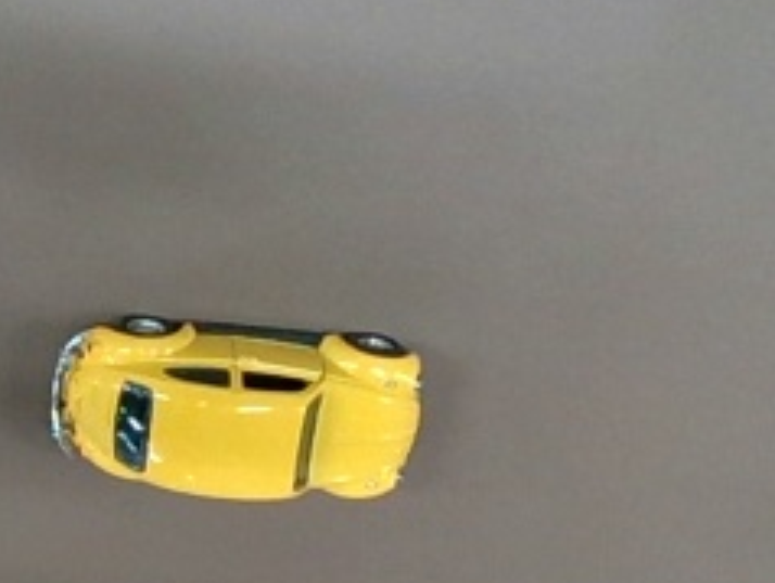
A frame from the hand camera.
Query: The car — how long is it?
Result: ~11.0 centimetres.
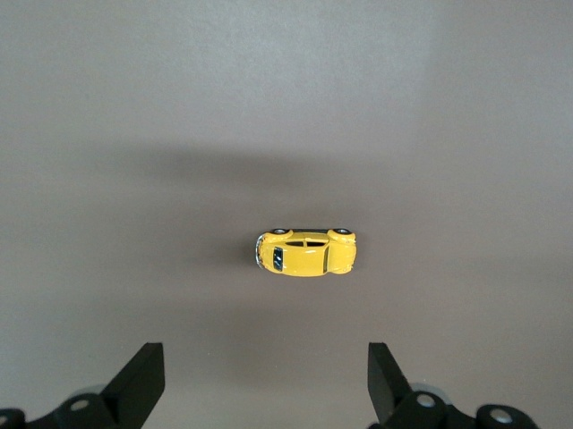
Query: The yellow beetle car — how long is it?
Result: ~10.8 centimetres.
